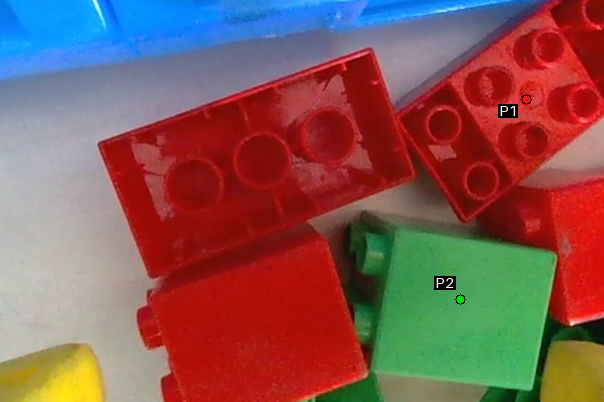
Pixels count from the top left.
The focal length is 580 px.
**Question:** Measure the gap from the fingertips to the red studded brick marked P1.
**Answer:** approx 8.4 cm

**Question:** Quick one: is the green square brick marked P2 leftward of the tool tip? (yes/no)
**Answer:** No.

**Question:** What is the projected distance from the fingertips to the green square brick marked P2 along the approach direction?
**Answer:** I'd say 3.2 cm.

